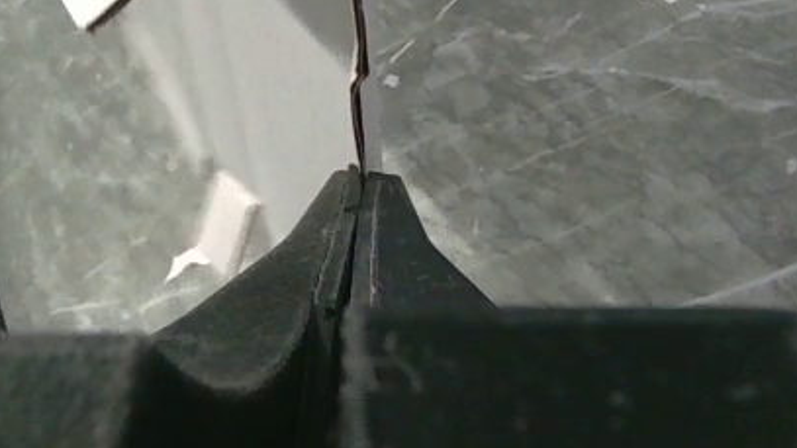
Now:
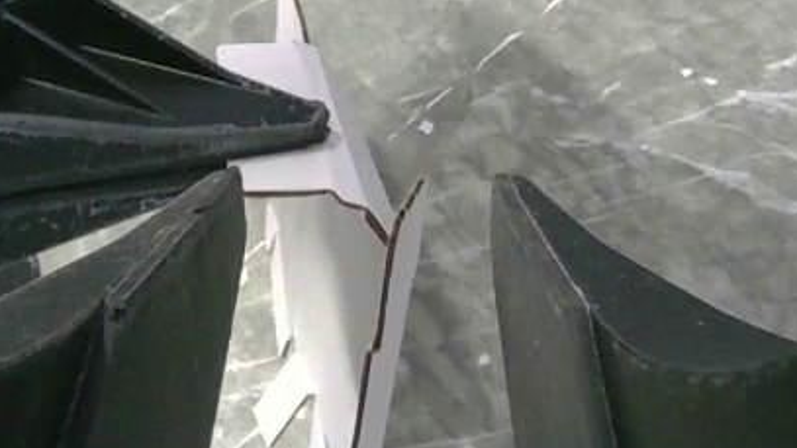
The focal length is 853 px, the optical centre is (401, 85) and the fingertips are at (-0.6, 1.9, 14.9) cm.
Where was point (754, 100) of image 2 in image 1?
[715, 11]
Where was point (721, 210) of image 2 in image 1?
[694, 118]
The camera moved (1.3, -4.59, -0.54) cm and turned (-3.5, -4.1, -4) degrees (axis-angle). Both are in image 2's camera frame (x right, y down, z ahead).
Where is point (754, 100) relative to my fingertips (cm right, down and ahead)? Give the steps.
Match in image 1: (715, 11)
Lens distortion: small
With the camera's turn undone = (715, 11) rotated by (3.5, 4.1, 4) degrees = (795, -20)
Shift in y = -20 - 100 = -120 px
Pixels from centre = -20 - 85 = -105 px
Depth = (focal length * move down - pixels from centre * move ahead) / shift = (853 * (-4.59) - (-105) * (-0.54)) / (-120) = (-3915.27 - 56.7) / (-120) = -3971.97 / (-120) = 33.1 cm
Right of the camera ~ 13.9 cm
Down from the camera ~ 0.6 cm
From the fingertips = (right, down, depth) - fingertips = (13.9, 0.6, 33.1) - (-0.6, 1.9, 14.9) = (14.5, -1.3, 18.2) cm
Between the fingers? no
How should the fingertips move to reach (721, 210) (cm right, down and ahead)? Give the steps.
Match in image 1: (694, 118)
Lens distortion: small
With the camera's turn undone = (694, 118) rotated by (3.5, 4.1, 4) degrees = (762, 89)
Shift in y = 89 - 210 = -121 px
Pixels from centre = 89 - 85 = 4 px
Depth = (focal length * move down - pixels from centre * move ahead) / shift = (853 * (-4.59) - 4 * (-0.54)) / (-121) = (-3915.27 - (-2.16)) / (-121) = -3913.11 / (-121) = 32.3 cm
Right of the camera = (x - centre x) * depth / focal length = (721 - 401) * 32.3 / 853 = 12.1 cm
Down from the camera = (y - centre y) * depth / focal length = (210 - 85) * 32.3 / 853 = 4.7 cm
From the fingertips = (right, down, depth) - fingertips = (12.1, 4.7, 32.3) - (-0.6, 1.9, 14.9) = (12.7, 2.8, 17.4) cm
Between the fingers? no
